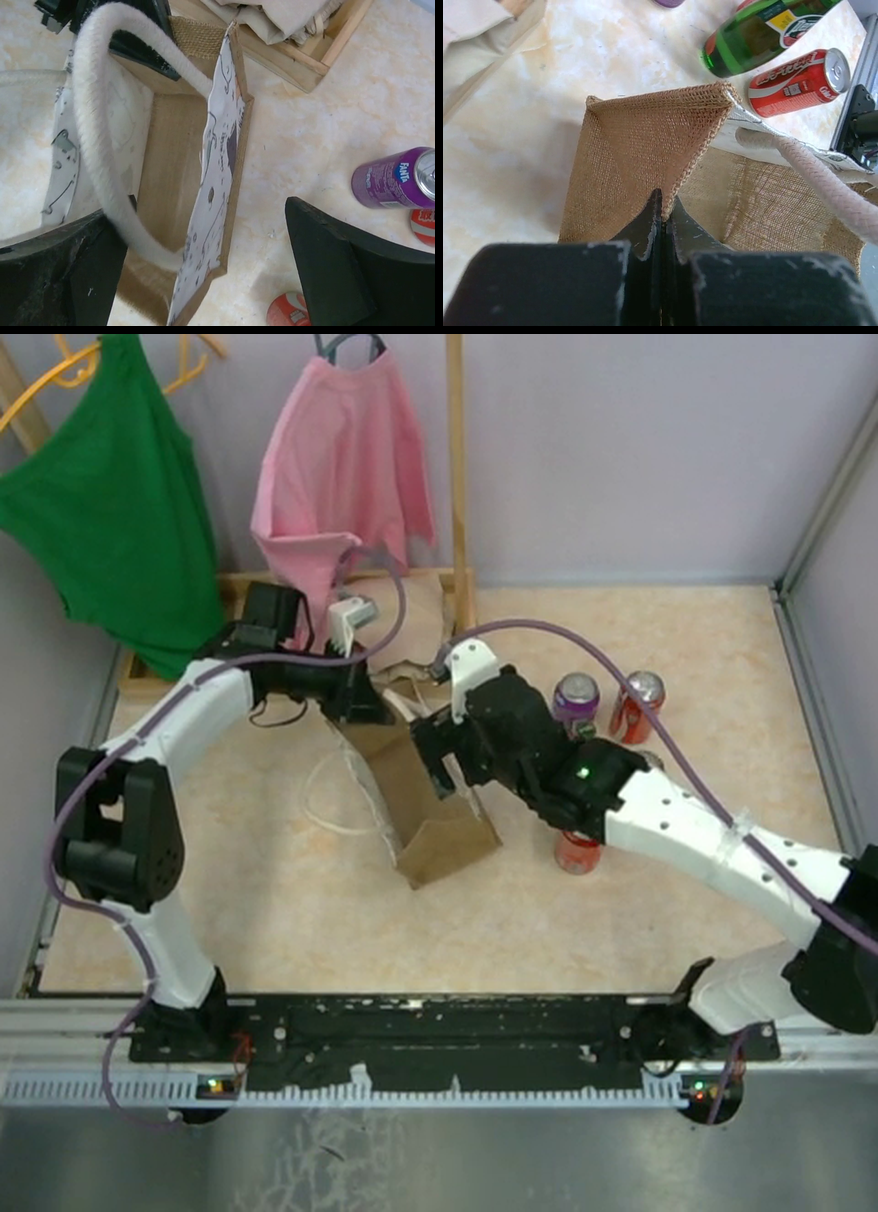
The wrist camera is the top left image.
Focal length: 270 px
the spot at pixel column 135, row 110 vs the spot at pixel column 180, row 313, which is further away

My answer is the spot at pixel column 135, row 110.

how far away is the purple can at column 394, row 179 from the camera in this shot

The depth is 27.5 cm.

How far away from the viewer does the spot at pixel column 318, row 264 sit?

10.6 cm, roughly.

